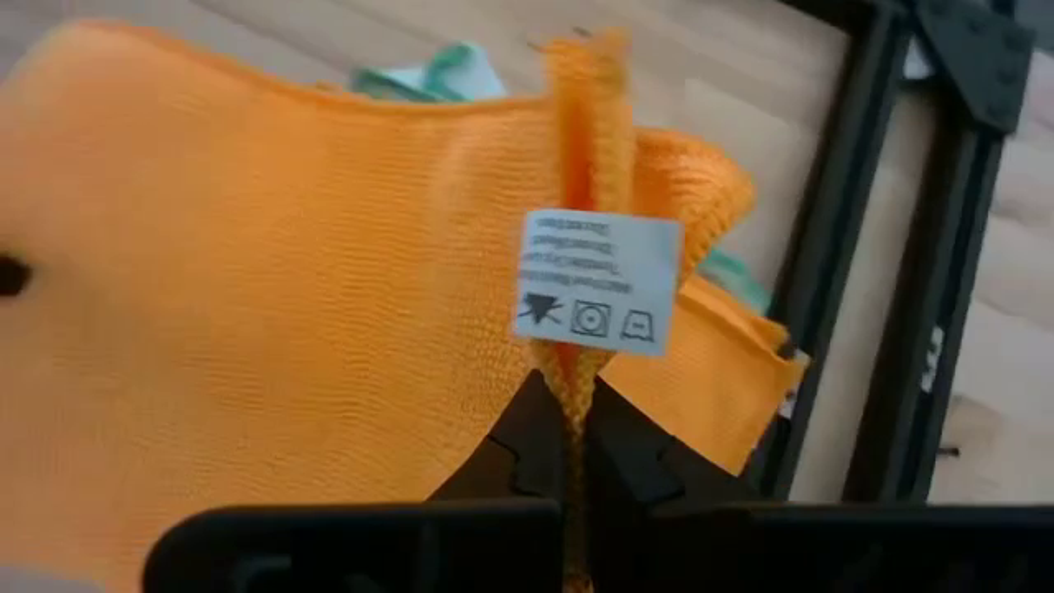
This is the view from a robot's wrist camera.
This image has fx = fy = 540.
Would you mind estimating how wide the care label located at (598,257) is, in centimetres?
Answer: Close to 2.4 cm.
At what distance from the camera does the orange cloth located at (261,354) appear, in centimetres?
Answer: Roughly 17.3 cm.
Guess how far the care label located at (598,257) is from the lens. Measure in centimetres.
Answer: It's roughly 8.2 cm from the lens.
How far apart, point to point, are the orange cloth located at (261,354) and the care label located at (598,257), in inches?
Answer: Estimated: 5.3 in.
